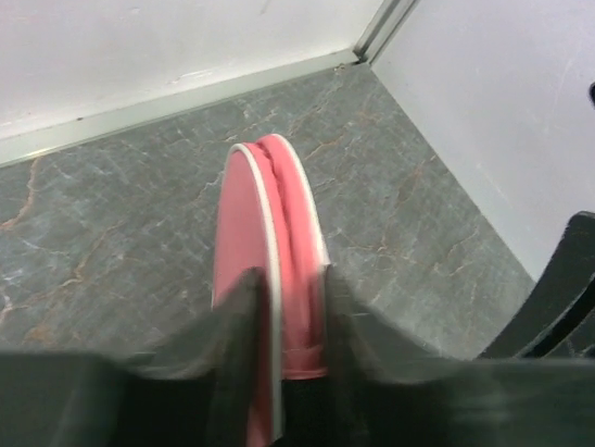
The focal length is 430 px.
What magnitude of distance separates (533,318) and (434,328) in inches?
12.22

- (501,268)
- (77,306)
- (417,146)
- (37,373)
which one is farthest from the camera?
(417,146)

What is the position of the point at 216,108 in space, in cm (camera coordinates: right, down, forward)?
(-8.5, -12.1, 44.6)

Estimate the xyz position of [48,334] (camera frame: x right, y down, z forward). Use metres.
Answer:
(-0.176, 0.078, 0.298)

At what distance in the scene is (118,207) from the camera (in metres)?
0.358

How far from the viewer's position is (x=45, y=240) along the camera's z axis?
32.4cm

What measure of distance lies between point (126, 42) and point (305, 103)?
0.212 metres

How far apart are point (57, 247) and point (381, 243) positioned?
302 millimetres

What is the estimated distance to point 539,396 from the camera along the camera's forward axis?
0.032 meters

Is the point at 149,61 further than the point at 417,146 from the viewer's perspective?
No

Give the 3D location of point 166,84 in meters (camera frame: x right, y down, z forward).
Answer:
(-0.131, -0.140, 0.426)

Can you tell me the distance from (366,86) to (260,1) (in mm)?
200

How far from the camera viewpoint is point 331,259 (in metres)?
0.418

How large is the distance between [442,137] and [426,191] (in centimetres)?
10.6

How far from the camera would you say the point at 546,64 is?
1.497ft

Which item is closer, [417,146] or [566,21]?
[566,21]

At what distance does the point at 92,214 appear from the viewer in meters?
0.347

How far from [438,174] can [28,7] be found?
0.446 metres

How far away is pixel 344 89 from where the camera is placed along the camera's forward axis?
0.539 metres

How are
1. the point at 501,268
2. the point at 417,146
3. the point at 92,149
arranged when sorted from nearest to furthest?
the point at 92,149 → the point at 501,268 → the point at 417,146

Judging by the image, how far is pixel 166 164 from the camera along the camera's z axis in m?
0.394

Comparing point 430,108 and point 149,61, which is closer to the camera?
point 149,61

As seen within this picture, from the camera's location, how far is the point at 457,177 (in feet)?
1.814
